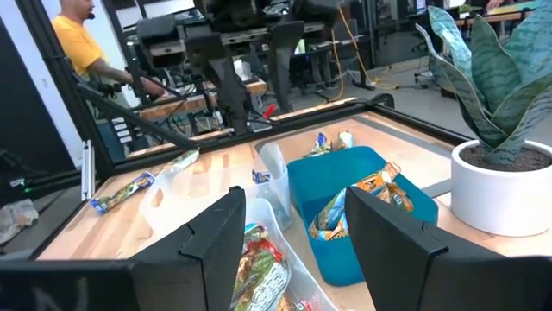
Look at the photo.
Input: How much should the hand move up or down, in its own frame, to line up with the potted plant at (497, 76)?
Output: Up: 3.3 centimeters
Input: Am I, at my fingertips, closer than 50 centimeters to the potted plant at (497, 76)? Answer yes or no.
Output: Yes
